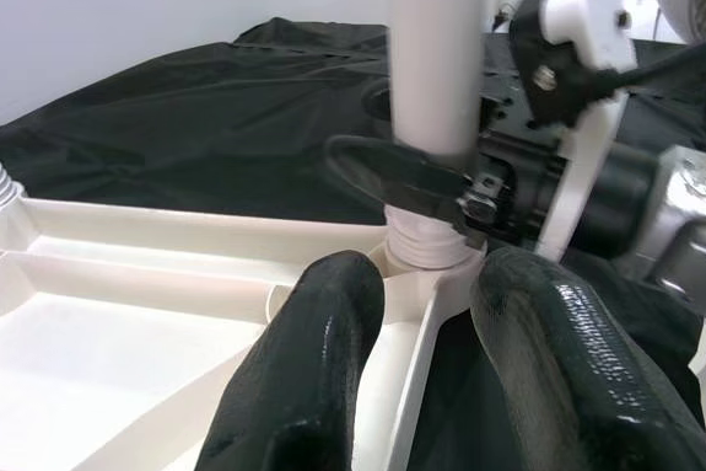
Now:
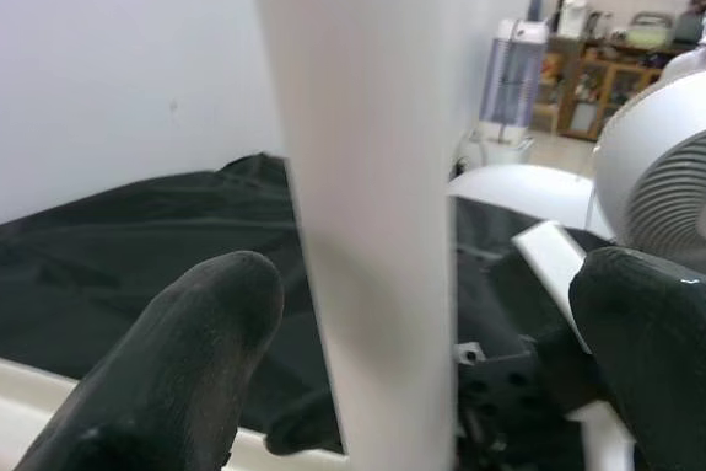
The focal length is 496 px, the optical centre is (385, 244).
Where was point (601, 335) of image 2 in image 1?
on the gripper
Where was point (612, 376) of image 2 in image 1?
on the gripper
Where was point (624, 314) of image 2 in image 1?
on the gripper
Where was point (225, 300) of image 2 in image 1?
on the gripper
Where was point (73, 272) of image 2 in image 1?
[98, 148]
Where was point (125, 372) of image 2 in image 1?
on the gripper
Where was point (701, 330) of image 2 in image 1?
on the gripper
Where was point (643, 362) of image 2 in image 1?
on the gripper
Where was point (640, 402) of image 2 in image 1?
on the gripper
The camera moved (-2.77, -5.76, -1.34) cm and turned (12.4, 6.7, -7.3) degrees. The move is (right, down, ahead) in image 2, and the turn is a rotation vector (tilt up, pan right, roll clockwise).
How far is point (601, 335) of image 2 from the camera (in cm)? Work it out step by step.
Same point in image 1: it moves with the camera, so can't triangulate
Depth by eye ≈ 9.2 cm
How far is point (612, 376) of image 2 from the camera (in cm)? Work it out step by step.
Same point in image 1: it moves with the camera, so can't triangulate
Depth by eye ≈ 8.8 cm
